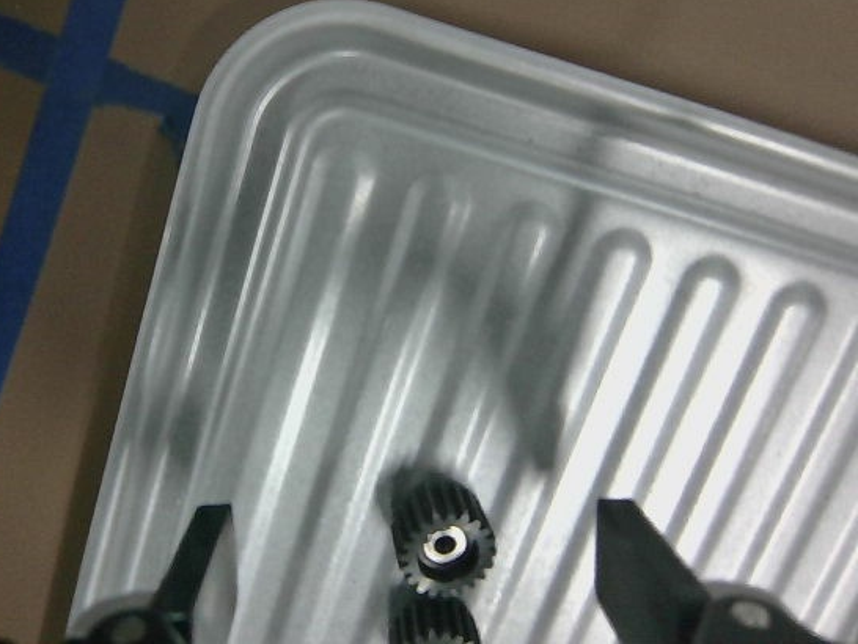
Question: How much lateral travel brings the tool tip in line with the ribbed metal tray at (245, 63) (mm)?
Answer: 32 millimetres to the left

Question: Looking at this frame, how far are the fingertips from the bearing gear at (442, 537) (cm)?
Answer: 0.7 centimetres

